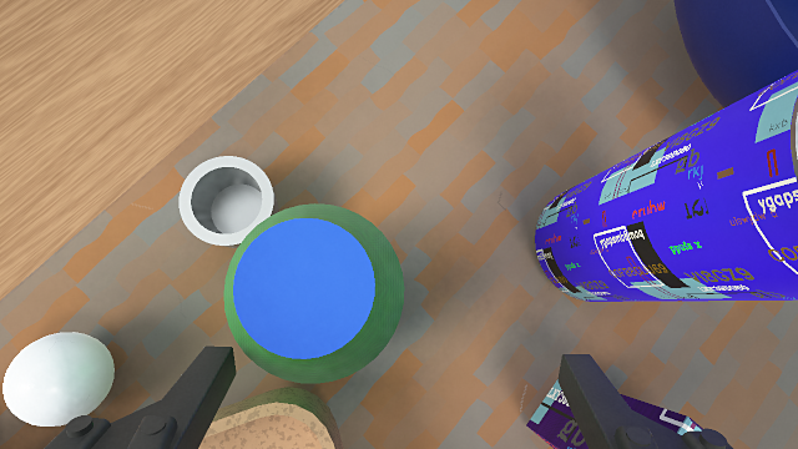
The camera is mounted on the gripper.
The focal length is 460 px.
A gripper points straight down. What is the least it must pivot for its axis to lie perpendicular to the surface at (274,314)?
0°

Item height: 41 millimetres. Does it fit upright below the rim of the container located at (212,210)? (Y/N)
N

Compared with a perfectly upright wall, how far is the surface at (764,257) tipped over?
0°

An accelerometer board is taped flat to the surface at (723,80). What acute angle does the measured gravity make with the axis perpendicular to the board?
68°

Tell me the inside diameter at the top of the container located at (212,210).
27 millimetres

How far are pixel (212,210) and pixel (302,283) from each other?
118 millimetres

